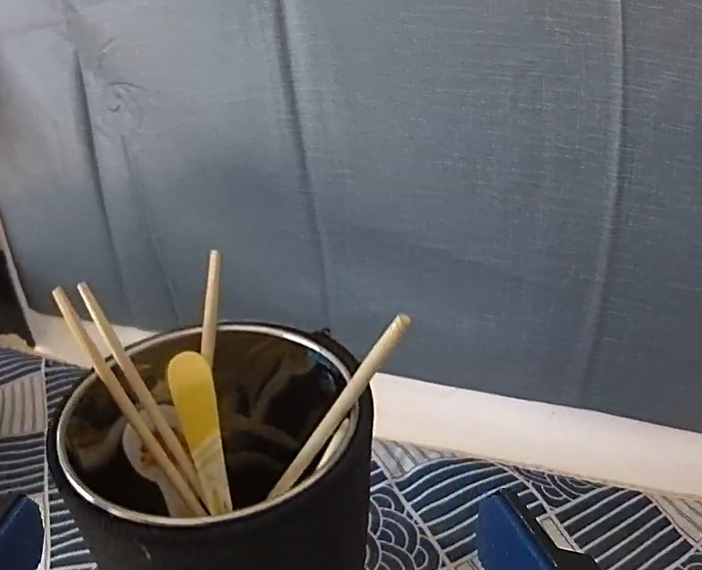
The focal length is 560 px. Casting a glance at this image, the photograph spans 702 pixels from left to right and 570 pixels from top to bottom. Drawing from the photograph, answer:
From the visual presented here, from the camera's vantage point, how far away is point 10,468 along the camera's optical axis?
34.4 cm

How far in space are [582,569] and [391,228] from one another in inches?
11.98

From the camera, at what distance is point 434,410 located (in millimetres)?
411

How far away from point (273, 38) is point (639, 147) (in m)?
0.234

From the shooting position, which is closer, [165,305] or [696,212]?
[696,212]

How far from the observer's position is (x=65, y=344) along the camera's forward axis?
22.42 inches

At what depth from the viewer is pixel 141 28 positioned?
14.35 inches

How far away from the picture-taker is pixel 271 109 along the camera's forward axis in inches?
14.28

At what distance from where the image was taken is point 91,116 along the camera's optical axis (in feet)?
1.377

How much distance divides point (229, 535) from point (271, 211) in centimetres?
29.8

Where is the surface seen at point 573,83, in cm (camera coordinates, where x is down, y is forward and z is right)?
(-11.6, 29.0, 13.0)

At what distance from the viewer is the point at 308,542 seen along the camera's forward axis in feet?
0.476

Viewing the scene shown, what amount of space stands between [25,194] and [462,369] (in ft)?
1.457

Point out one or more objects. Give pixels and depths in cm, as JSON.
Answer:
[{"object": "cup", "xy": [246, 556], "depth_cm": 13.4}, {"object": "yellow plastic spoon", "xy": [200, 415], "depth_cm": 19.9}]

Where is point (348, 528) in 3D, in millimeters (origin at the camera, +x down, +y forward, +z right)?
(75, 163, 1)

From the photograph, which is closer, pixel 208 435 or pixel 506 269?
pixel 208 435

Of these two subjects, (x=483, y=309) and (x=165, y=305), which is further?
(x=165, y=305)

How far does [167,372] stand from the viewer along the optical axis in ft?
0.657
